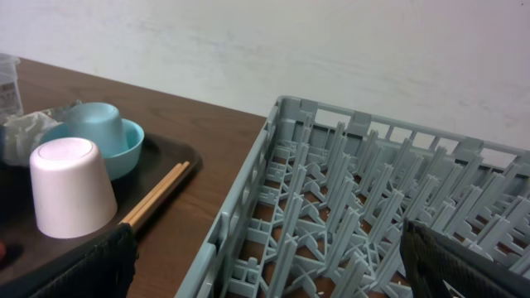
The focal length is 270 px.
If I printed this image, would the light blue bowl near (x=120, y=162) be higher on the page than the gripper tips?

Yes.

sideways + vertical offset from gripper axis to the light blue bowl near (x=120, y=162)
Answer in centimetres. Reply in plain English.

It's 18.1 centimeters left and 8.6 centimeters down.

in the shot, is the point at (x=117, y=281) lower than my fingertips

Yes.

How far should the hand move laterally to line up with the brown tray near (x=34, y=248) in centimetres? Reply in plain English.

Approximately 21.9 centimeters left.

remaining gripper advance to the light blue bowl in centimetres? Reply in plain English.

I'd say 22.6 centimeters.

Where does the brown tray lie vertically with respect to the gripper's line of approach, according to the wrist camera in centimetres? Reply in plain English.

12.2 centimeters down relative to the gripper axis.

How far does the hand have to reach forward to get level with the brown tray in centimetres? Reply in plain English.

Approximately 11.8 centimeters.

